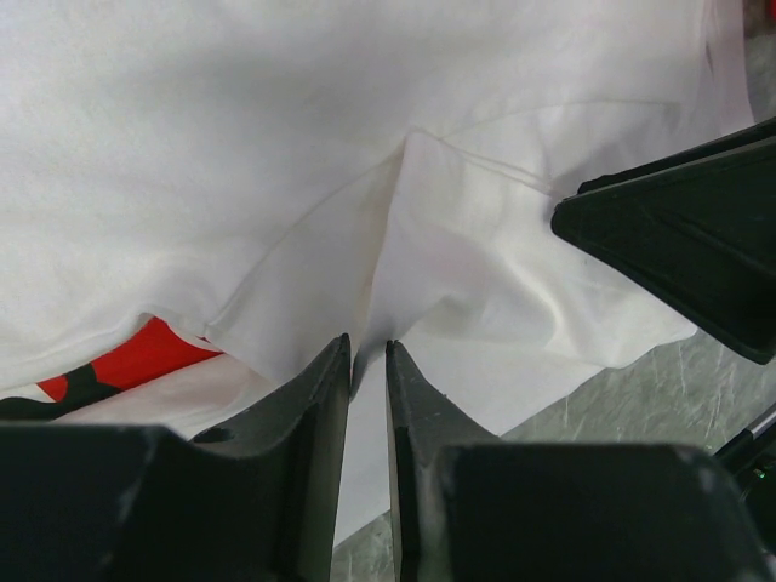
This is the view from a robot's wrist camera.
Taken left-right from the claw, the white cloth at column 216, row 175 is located 4.7 centimeters to the left.
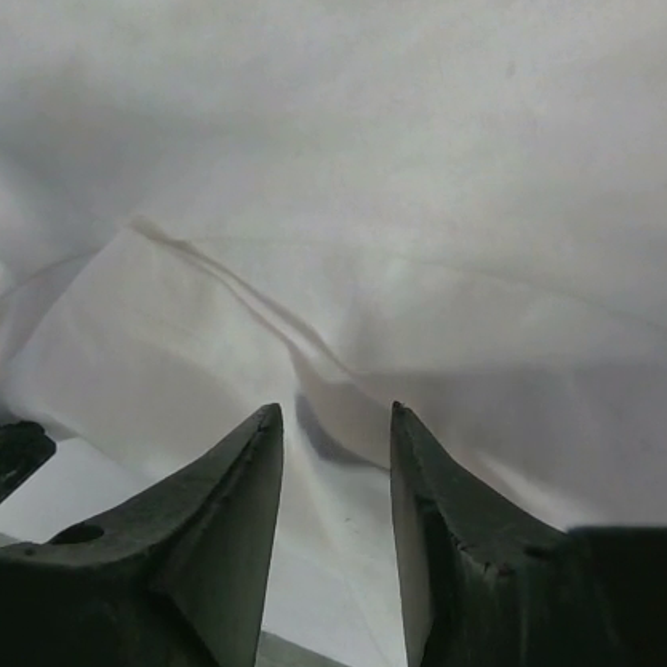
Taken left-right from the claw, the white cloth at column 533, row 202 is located 4.2 centimeters to the right.
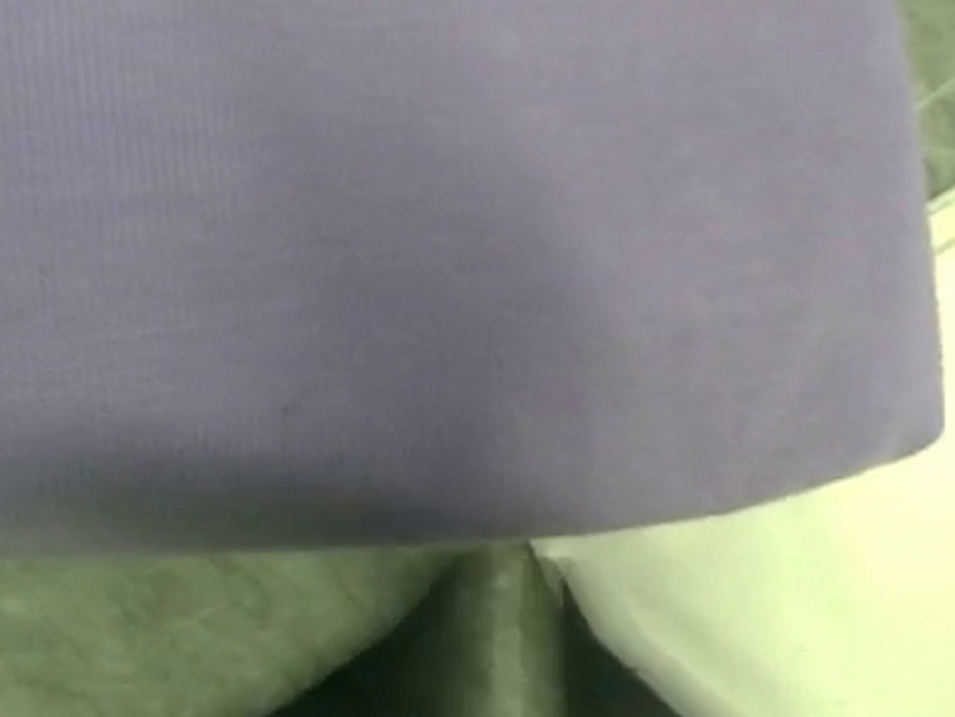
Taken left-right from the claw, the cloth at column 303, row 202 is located 1.2 centimeters to the left.
